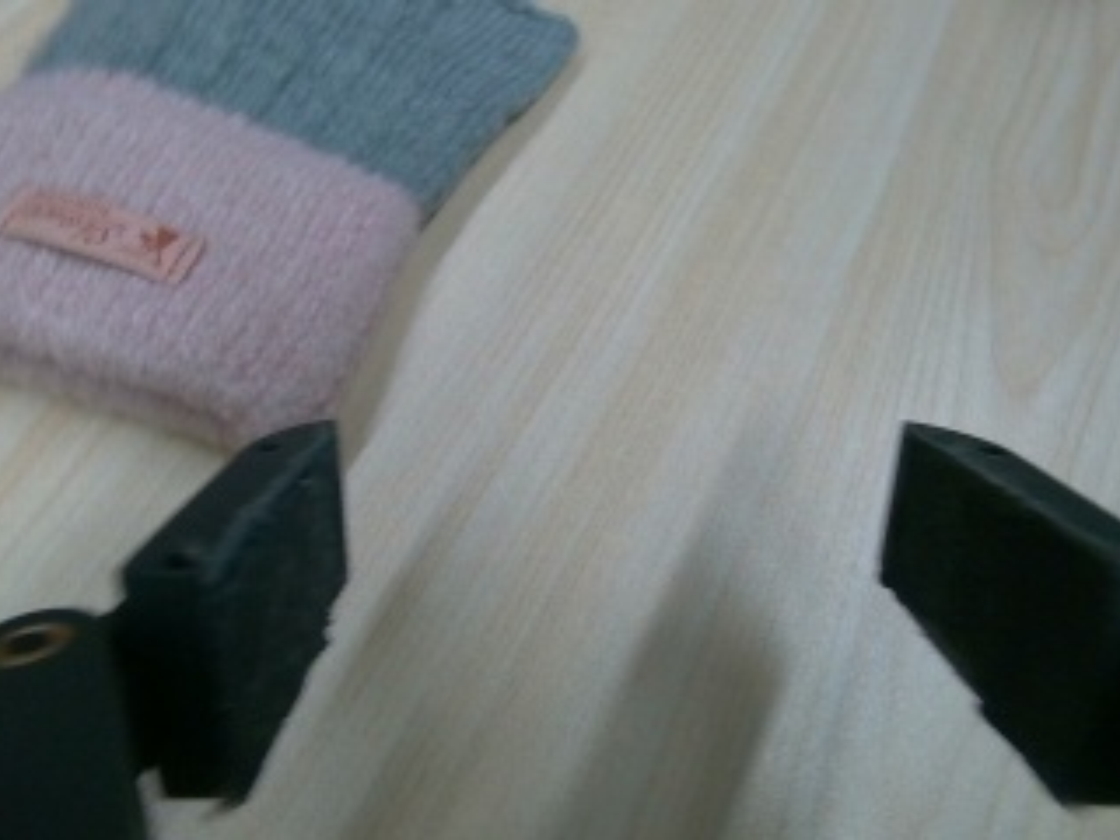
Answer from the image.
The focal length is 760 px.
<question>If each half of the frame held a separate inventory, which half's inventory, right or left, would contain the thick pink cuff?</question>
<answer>left</answer>
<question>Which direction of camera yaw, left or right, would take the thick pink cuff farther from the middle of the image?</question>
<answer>right</answer>
